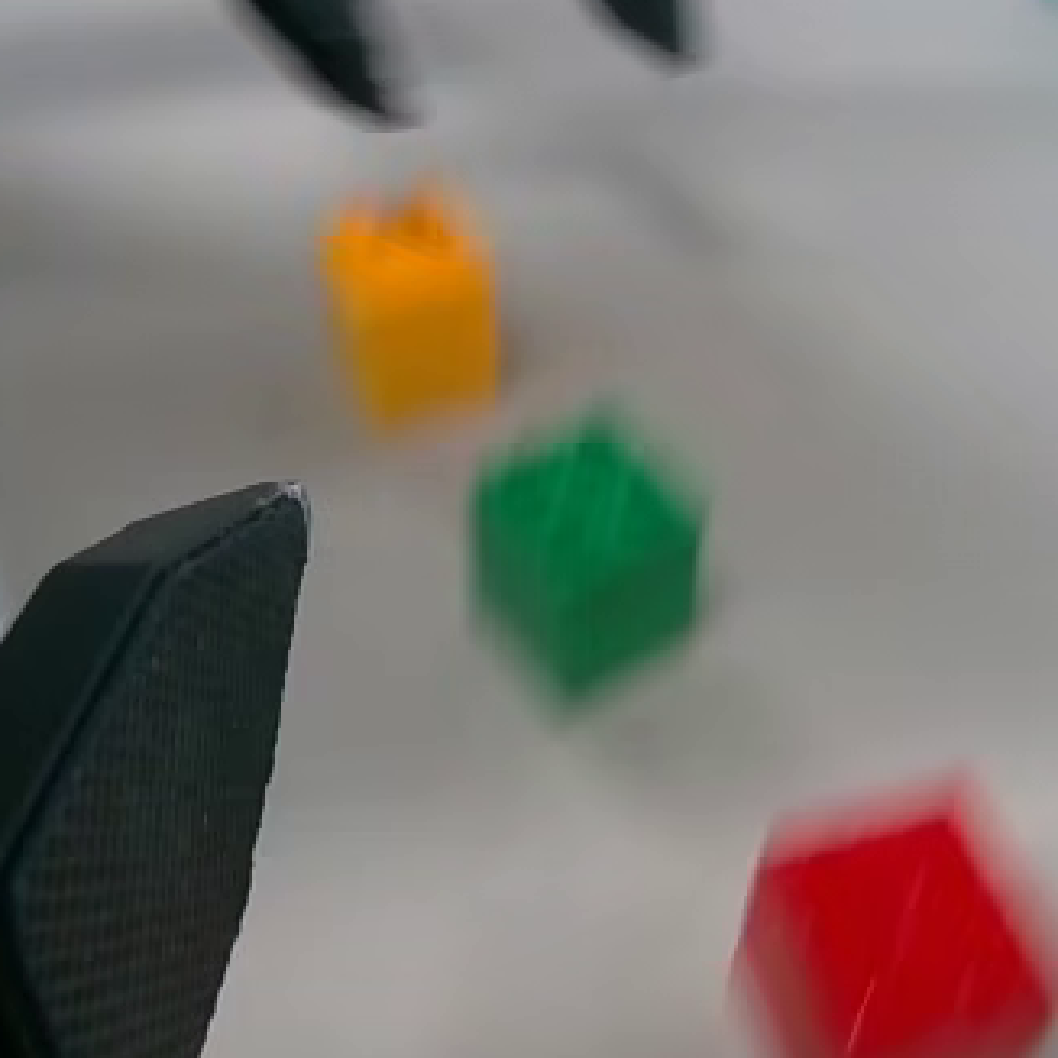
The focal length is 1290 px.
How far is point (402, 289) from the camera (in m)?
0.257
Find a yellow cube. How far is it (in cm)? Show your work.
Pixel: (409, 270)
Edge pixels: (392, 207), (442, 408)
Size in the image = √((442 - 392)² + (408 - 207)²) = 207 px
Physical size ≈ 4.4 cm
Depth = focal length × physical size / size in the image = 1290 × 4.4 / 207 = 27.4 cm
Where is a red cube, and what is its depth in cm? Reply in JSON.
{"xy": [897, 965], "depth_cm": 14.9}
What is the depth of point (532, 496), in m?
0.210
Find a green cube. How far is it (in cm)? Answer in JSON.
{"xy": [584, 535], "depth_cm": 20.4}
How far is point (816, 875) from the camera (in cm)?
15.7
